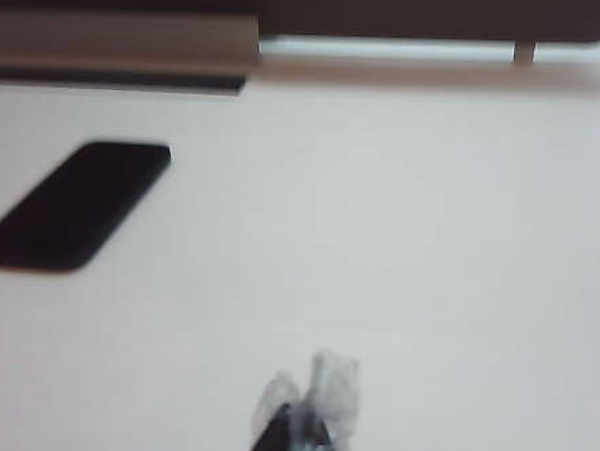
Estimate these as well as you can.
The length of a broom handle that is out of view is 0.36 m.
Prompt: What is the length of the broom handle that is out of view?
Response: 0.36 m

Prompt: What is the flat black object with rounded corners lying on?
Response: A white surface

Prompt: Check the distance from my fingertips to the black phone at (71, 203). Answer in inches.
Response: 16.2

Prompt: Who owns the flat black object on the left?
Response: The photo can't show who owns it.

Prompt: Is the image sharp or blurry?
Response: Blurry

